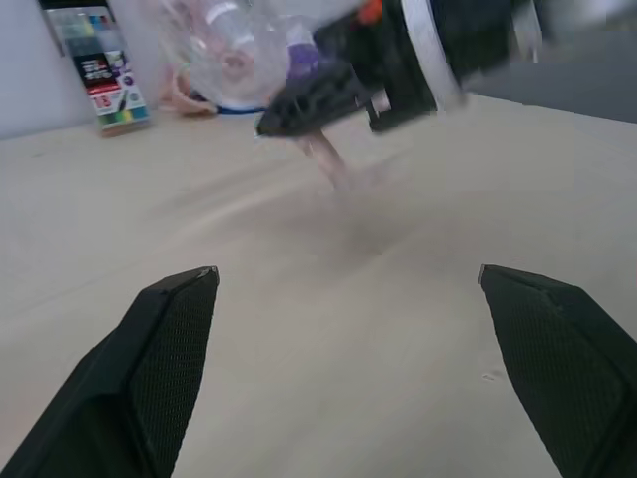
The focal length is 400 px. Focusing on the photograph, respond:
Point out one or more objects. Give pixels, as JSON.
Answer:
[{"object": "wine glass", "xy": [247, 60]}]

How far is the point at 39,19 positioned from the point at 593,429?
655mm

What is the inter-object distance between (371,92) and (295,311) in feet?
0.430

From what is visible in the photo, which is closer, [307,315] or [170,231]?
[307,315]

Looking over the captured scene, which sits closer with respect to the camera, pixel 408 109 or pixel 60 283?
pixel 408 109

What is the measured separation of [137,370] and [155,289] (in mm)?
23

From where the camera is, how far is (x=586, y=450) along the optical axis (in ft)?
0.211

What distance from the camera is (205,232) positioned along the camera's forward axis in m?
0.314

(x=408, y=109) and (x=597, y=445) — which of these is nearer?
(x=597, y=445)

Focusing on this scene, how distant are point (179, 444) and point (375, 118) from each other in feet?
0.626

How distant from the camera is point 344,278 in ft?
0.859

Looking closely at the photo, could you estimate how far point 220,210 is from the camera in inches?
13.50

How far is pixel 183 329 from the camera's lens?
0.257 ft

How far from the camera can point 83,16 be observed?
1.619 ft

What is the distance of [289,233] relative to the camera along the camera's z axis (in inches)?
12.13

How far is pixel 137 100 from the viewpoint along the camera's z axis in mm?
522

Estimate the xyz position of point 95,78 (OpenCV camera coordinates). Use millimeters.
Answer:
(-281, -203, 493)

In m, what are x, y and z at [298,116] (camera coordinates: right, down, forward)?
(-0.011, -0.070, 0.225)
